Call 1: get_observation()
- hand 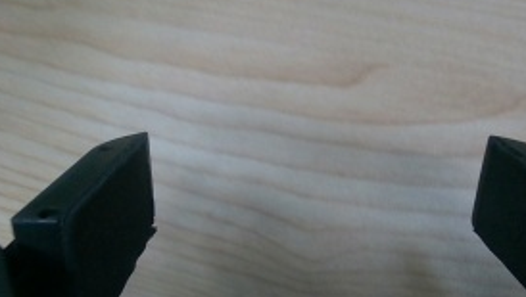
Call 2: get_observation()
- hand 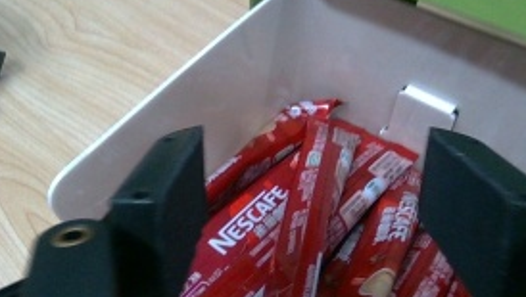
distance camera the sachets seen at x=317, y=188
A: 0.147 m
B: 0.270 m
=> A
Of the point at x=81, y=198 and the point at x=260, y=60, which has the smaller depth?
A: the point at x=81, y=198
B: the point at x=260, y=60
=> A
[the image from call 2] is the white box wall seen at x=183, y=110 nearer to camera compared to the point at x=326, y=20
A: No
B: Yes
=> B
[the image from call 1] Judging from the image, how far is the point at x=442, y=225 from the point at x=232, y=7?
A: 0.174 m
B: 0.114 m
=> B
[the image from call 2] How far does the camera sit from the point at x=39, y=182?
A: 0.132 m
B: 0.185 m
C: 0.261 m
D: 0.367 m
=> C
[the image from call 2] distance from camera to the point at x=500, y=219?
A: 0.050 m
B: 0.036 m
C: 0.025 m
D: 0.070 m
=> D
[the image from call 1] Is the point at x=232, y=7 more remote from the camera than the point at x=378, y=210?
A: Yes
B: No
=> A
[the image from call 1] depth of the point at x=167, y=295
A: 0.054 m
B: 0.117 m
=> B
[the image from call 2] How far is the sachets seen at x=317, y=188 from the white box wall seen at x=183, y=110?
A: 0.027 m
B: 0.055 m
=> B
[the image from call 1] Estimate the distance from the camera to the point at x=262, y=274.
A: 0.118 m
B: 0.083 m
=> A
